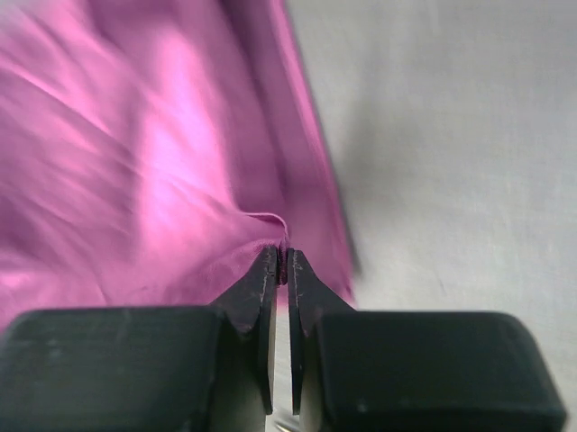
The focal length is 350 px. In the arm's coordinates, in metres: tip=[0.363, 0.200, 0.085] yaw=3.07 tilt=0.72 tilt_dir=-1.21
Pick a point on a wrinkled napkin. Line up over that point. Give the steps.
Wrinkled napkin: pixel (163, 155)
Spot straight below the gripper: (313, 231)
Error right in the image ~ -0.080 m
Error up in the image ~ 0.039 m
Image right, in the arm's axes = (cos(yaw), sin(yaw)) = (cos(3.07), sin(3.07)) = (-0.997, 0.072)
Image up, in the arm's axes = (-sin(yaw), cos(yaw)) = (-0.072, -0.997)
Move = error right * image right + error up * image up = -0.080 * (-0.997, 0.072) + 0.039 * (-0.072, -0.997) = (0.077, -0.045) m
New position = tip + move = (0.363, 0.200) + (0.077, -0.045) = (0.440, 0.155) m
Distance to move = sqrt(0.077**2 + (-0.045)**2) = 0.089 m
Lined up already (within 0.02 m)? 0.089 >= 0.02, so no
